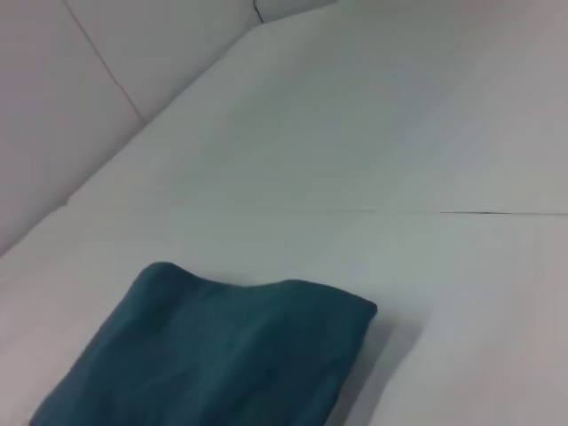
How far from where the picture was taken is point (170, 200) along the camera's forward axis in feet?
2.332

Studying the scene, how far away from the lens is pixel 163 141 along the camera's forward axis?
2.950ft

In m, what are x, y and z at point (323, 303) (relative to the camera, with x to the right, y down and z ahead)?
(0.024, 0.061, 0.375)

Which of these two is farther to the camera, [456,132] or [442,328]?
[456,132]

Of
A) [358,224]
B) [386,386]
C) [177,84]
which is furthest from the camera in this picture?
[177,84]

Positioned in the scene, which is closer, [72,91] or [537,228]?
[537,228]

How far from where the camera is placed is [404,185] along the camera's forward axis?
1.625 feet

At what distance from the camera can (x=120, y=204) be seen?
781mm

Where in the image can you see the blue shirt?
[222, 355]

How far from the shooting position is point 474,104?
0.547 meters

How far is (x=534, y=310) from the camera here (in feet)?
1.101

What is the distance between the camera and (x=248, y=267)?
20.08 inches

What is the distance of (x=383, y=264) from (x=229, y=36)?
85.7 centimetres

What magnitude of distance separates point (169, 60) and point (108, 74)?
0.134 metres

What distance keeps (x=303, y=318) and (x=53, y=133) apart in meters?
0.699

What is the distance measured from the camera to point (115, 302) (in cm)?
57.9

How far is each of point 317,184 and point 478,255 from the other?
21.7cm

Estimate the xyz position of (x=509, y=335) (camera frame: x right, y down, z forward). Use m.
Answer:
(0.134, 0.073, 0.330)
